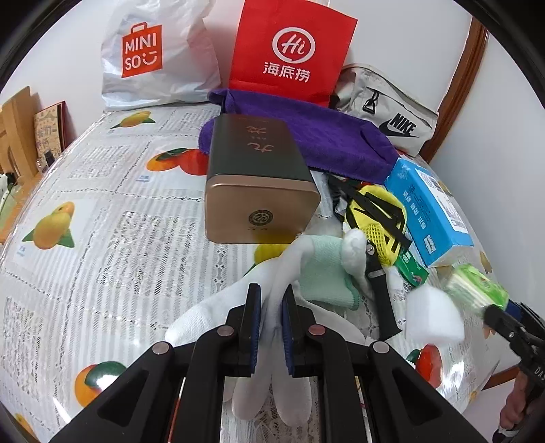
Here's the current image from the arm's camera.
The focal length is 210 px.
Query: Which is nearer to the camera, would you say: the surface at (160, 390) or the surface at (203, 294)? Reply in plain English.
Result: Should be the surface at (160, 390).
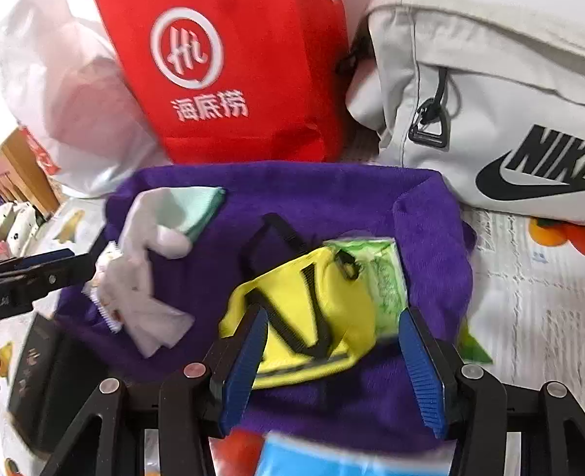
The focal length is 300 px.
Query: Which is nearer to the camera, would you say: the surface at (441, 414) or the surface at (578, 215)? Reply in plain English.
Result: Should be the surface at (441, 414).
